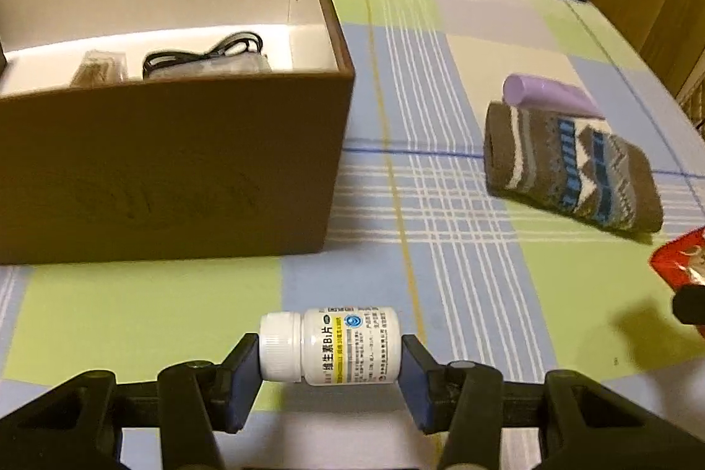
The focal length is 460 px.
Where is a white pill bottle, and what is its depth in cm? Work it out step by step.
Position in the image: (320, 346)
Opposite edges: (260, 349), (400, 343)
Size in the image = sqrt((400 - 260)**2 + (349 - 343)**2) = 140 px
True size ~ 4.4 cm
Distance from the camera = focal length * true size / size in the image = 460 * 4.4 / 140 = 14.5 cm
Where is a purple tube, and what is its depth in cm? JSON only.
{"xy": [523, 88], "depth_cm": 33.1}
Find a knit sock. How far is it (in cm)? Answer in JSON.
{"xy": [558, 161], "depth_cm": 28.8}
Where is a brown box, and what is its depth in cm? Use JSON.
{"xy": [204, 167], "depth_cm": 18.5}
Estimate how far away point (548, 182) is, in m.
0.278
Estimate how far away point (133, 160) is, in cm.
17.5
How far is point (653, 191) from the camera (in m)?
0.281
